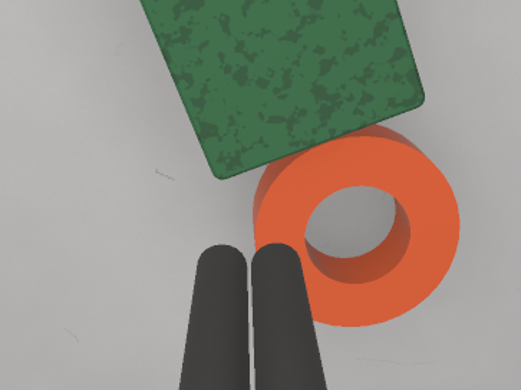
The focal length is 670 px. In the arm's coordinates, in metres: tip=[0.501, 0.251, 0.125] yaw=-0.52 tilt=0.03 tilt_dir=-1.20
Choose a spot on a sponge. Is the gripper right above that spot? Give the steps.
Sponge: pixel (271, 29)
Spot straight below the gripper: (241, 171)
Gap right in the picture ≈ 0.009 m
Gap up in the picture ≈ 0.047 m
Picture right, in the arm's axes = (cos(yaw), sin(yaw)) = (cos(-0.52), sin(-0.52)) = (0.868, -0.497)
Picture up, in the arm's axes = (-sin(yaw), cos(yaw)) = (0.497, 0.868)
Move = gap right × picture right + gap up × picture up = 0.009 × (0.868, -0.497) + 0.047 × (0.497, 0.868) = (0.031, 0.036) m
Goal = tip + move = (0.501, 0.251) + (0.031, 0.036) = (0.532, 0.287) m
Length of the move = √(0.031² + 0.036²) = 0.048 m
Lined up (within 0.02 m)? 0.048 ≥ 0.02, so no
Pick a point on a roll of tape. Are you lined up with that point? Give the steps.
Roll of tape: pixel (396, 257)
Spot straight below the gripper: (241, 171)
Gap right in the picture ≈ 0.048 m
Gap up in the picture ≈ -0.025 m
Picture right, in the arm's axes = (cos(yaw), sin(yaw)) = (cos(-0.52), sin(-0.52)) = (0.868, -0.497)
Picture up, in the arm's axes = (-sin(yaw), cos(yaw)) = (0.497, 0.868)
Move = gap right × picture right + gap up × picture up = 0.048 × (0.868, -0.497) + (-0.025) × (0.497, 0.868) = (0.029, -0.046) m
Goal = tip + move = (0.501, 0.251) + (0.029, -0.046) = (0.530, 0.205) m
Length of the move = √(0.029² + (-0.046)²) = 0.054 m
Lined up (within 0.02 m)? 0.054 ≥ 0.02, so no
